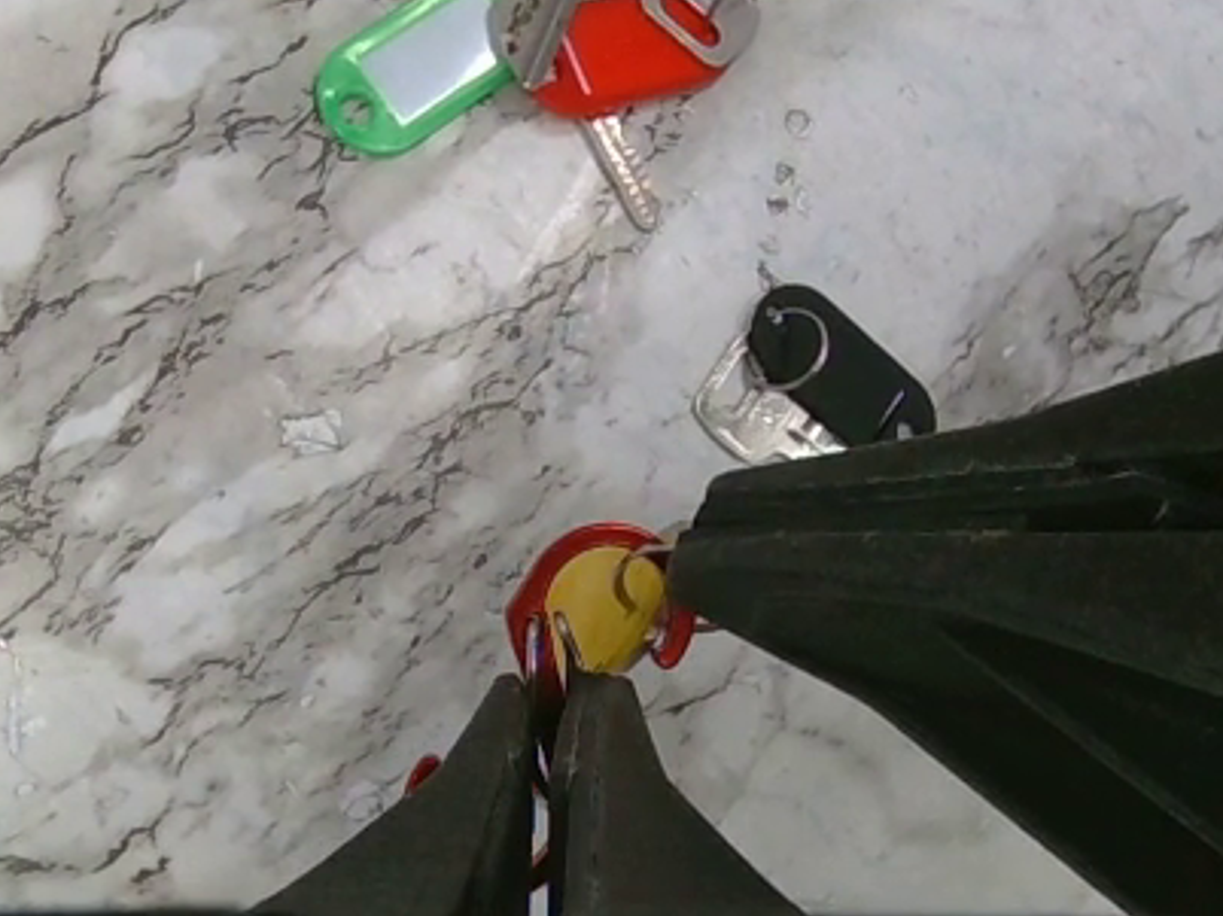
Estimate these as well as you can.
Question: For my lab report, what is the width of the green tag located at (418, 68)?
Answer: roughly 2.2 centimeters

